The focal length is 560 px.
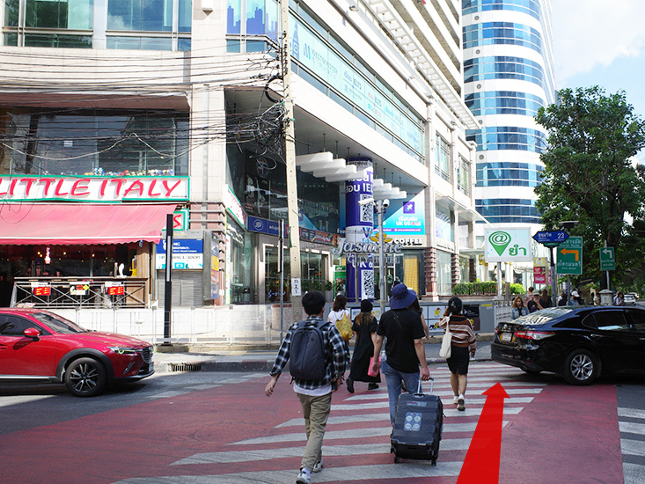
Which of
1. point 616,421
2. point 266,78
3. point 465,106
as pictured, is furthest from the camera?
point 465,106

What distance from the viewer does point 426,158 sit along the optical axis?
44946mm

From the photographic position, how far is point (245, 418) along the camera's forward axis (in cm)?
812

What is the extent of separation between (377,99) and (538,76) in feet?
161

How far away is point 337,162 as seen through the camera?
30910 millimetres

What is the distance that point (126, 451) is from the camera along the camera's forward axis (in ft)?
20.8

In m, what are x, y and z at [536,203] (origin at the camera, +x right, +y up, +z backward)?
(10.91, 1.95, -28.85)

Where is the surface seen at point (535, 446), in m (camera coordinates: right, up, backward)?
(2.37, -2.28, -6.29)

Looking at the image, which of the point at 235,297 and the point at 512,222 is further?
the point at 512,222

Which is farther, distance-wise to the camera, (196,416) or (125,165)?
(125,165)

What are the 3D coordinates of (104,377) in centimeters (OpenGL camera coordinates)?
(-392, -242, -1011)

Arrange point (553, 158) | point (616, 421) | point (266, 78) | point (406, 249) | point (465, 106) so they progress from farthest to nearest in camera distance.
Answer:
point (465, 106)
point (406, 249)
point (553, 158)
point (266, 78)
point (616, 421)

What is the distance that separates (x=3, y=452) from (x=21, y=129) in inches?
794

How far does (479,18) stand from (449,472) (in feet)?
251

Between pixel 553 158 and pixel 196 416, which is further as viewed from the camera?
pixel 553 158

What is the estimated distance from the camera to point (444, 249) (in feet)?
156

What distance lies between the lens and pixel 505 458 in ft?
19.2

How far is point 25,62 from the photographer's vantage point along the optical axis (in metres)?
22.2

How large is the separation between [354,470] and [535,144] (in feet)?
246

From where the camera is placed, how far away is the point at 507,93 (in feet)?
237

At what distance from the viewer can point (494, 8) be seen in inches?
2868

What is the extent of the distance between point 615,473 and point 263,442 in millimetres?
3733

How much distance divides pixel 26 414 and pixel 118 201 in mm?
14564
